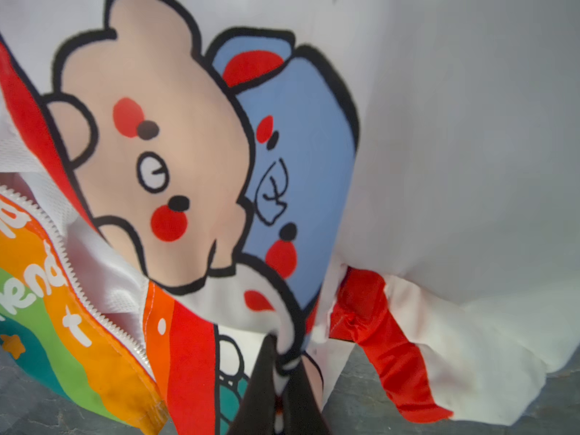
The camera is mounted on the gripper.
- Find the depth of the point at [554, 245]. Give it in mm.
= 117
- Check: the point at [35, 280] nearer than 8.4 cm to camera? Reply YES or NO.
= NO.
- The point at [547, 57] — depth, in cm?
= 10.0
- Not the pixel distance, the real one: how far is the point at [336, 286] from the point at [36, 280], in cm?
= 21.0
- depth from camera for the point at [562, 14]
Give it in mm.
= 96
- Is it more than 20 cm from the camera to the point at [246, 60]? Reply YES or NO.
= NO.
